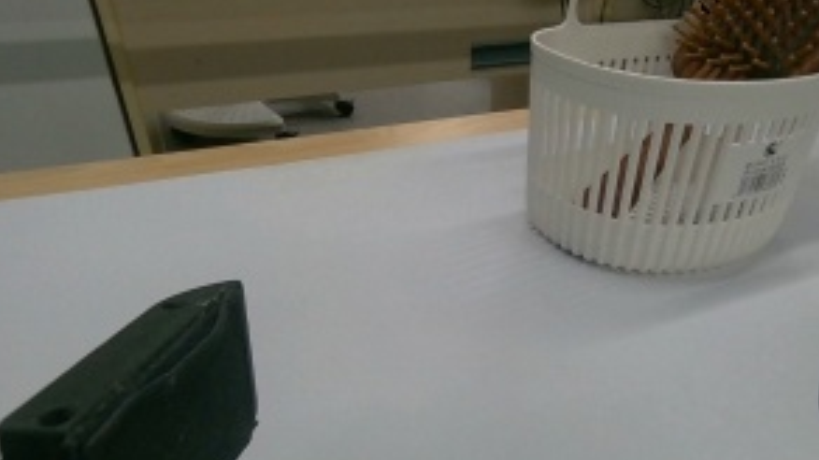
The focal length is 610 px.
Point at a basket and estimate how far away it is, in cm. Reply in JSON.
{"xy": [666, 155], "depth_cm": 27.1}
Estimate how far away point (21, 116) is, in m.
1.160
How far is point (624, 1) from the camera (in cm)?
165.8
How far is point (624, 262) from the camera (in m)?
0.307
